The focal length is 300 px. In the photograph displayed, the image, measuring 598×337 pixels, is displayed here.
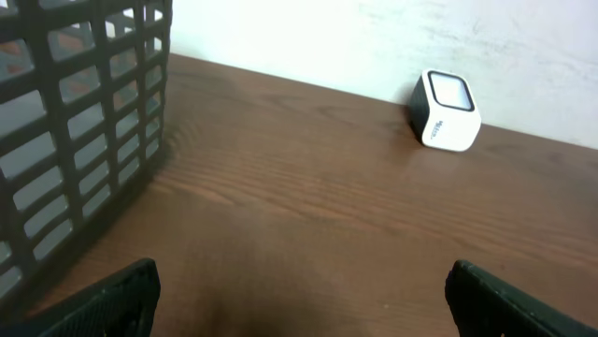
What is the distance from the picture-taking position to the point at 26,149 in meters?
0.145

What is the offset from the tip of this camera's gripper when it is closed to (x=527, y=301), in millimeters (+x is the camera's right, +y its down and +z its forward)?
(51, -4, -28)

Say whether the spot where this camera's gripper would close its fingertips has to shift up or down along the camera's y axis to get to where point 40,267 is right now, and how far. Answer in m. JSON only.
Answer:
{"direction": "down", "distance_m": 0.026}

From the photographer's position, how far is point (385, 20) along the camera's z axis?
0.514m

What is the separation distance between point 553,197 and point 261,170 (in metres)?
0.435

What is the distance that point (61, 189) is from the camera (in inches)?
6.81

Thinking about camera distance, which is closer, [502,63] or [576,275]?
[576,275]

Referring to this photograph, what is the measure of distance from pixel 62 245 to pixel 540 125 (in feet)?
2.555

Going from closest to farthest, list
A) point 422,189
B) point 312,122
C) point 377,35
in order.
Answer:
point 422,189 < point 312,122 < point 377,35

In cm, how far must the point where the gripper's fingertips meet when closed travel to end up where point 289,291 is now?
16.6

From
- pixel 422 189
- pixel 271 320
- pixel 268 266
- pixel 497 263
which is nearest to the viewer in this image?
pixel 271 320

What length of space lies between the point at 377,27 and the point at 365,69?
0.247 feet

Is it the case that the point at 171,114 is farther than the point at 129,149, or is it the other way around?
the point at 171,114

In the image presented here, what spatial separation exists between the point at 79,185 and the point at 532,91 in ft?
2.331

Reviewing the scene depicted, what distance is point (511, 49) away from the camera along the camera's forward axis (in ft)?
1.732

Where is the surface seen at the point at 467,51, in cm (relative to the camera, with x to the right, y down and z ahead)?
(29.6, -20.8, 53.6)

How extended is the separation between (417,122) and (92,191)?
1.521 feet

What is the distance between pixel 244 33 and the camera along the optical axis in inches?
21.44

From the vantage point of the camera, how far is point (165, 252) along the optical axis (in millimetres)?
252

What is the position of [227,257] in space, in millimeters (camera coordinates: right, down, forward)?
(-63, 76, 260)

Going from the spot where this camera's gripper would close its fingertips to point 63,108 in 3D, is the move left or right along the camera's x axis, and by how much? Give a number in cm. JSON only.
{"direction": "left", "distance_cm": 12.0}

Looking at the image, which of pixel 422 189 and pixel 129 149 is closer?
pixel 129 149

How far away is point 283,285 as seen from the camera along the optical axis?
0.823ft

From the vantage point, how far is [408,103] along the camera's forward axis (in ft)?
1.970

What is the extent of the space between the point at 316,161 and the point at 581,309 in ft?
1.021

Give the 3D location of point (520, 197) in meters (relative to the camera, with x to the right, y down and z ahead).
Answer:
(0.314, 0.041, 0.429)

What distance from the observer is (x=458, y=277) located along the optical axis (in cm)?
8.9
